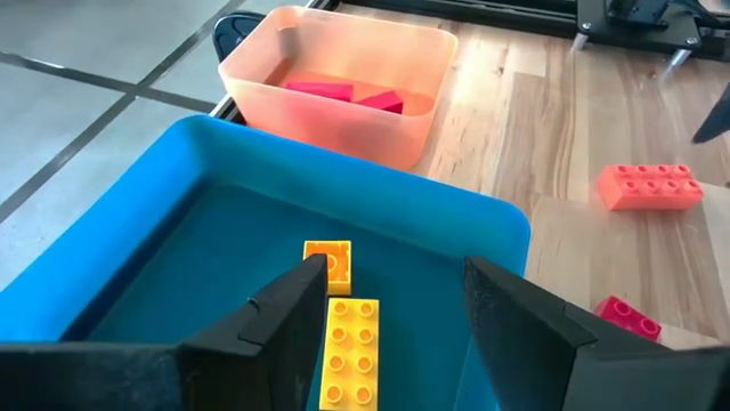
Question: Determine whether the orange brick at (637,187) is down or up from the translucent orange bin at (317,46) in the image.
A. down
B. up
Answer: A. down

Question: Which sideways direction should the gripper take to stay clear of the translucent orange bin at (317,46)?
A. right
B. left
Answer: A. right

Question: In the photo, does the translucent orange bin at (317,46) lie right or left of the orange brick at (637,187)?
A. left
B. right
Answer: A. left

